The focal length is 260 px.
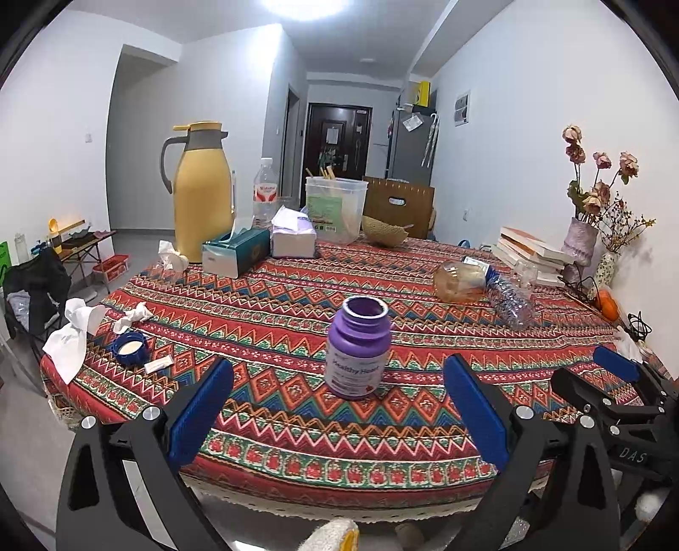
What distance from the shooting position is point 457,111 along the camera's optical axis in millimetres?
1978

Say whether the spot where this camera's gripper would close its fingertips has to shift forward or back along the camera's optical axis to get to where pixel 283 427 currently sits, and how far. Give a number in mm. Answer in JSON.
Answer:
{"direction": "forward", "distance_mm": 83}

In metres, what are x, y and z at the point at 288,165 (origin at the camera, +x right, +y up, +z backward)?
(-0.770, 1.894, -3.783)

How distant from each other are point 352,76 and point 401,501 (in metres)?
5.116

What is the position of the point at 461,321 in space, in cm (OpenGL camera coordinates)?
(21.3, -6.3, -40.9)

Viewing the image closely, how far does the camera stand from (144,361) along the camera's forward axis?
0.245 m

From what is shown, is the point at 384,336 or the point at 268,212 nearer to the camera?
the point at 384,336

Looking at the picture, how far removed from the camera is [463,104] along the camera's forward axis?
5.976 feet

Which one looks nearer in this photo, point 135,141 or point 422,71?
point 135,141

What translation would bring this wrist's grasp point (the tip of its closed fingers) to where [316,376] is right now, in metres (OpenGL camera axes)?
(-0.023, -0.068, -0.151)

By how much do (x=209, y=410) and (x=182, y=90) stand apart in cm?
359.2

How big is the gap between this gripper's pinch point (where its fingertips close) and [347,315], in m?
0.097

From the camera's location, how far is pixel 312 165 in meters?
4.531

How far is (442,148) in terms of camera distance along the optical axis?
8.176 feet

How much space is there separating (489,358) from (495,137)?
5.948ft

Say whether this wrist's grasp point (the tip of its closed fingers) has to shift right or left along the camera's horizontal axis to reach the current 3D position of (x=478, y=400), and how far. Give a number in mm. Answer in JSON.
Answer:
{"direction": "right", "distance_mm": 52}

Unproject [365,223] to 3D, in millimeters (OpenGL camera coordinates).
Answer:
(77, 169, -704)

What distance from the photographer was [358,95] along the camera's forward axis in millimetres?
3858

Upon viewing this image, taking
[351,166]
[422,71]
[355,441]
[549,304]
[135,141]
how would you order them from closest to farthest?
1. [355,441]
2. [549,304]
3. [135,141]
4. [422,71]
5. [351,166]

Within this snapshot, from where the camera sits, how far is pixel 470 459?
184 millimetres

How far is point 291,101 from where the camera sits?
321.7cm

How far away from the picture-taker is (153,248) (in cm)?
249.4

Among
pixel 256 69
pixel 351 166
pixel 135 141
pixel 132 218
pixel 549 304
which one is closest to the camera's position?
pixel 549 304

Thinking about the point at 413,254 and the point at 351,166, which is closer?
the point at 413,254

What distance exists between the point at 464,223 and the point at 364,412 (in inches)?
83.37

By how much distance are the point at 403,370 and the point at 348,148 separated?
4.845 meters

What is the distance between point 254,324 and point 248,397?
0.433ft
